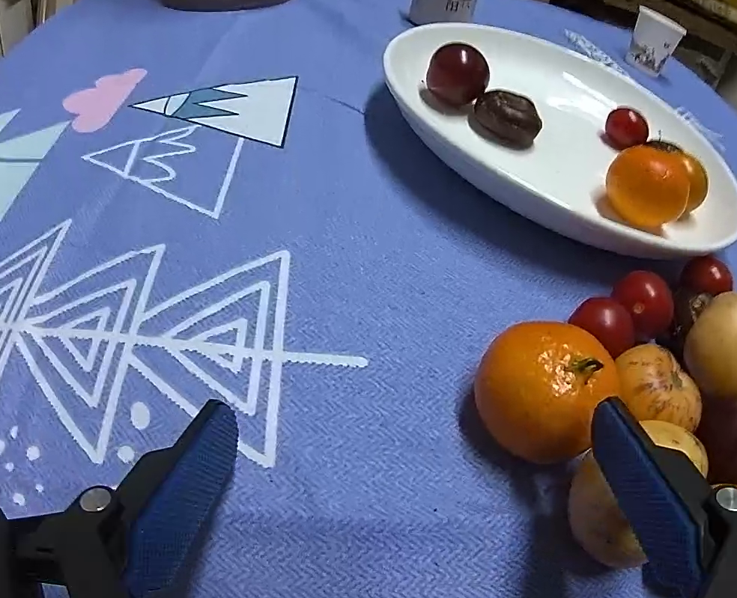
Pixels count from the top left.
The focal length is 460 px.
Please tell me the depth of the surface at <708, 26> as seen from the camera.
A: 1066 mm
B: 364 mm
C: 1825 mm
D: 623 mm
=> A
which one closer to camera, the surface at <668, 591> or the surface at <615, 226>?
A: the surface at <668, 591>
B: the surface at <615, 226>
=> A
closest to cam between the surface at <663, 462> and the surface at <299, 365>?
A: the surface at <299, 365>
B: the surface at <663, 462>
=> B
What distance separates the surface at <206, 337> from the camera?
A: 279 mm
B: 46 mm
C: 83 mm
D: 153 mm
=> D
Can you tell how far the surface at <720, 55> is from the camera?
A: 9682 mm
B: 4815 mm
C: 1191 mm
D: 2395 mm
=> C
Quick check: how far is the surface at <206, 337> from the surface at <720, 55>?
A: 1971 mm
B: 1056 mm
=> A
